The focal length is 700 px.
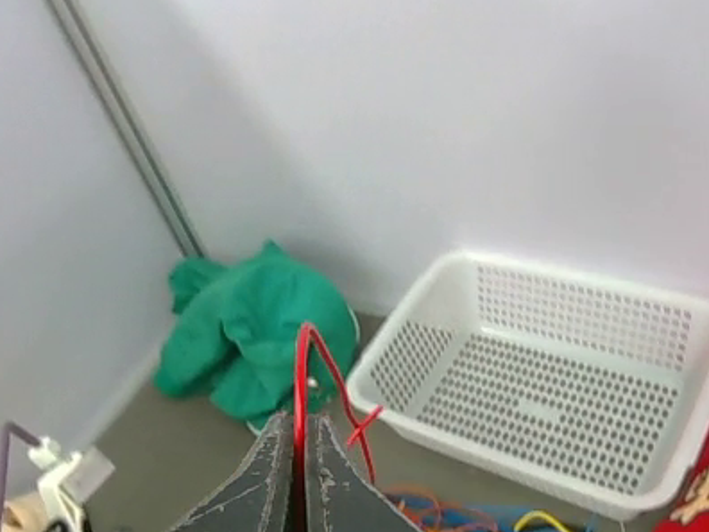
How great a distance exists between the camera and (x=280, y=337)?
85.4 cm

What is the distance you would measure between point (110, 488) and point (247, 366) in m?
0.25

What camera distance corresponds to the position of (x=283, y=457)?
0.11m

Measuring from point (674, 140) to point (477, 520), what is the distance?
1.369 feet

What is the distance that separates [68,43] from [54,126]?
109 mm

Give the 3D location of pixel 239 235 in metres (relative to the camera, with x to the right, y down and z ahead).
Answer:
(-0.180, -0.046, 1.097)

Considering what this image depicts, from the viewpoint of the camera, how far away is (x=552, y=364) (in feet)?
2.81

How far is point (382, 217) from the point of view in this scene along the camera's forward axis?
0.93m

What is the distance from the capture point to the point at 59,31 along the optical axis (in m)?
0.92

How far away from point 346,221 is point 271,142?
5.64 inches

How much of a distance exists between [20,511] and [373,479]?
0.45m

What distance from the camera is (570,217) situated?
0.79m

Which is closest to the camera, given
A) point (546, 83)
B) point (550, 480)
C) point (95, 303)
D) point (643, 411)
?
point (550, 480)

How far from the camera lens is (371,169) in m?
0.88

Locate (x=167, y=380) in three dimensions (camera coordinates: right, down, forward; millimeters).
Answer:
(-260, 159, 952)

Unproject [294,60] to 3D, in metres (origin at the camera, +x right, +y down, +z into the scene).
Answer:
(-0.069, -0.232, 0.819)

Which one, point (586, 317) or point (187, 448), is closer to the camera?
point (586, 317)

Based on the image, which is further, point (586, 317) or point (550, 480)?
point (586, 317)

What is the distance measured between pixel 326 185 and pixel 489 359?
1.006 feet

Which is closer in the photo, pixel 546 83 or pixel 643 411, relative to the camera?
pixel 546 83

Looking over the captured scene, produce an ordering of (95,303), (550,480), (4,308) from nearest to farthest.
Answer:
(550,480) → (4,308) → (95,303)

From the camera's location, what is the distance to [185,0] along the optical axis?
2.739 feet

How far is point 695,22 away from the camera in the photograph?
59.8 cm
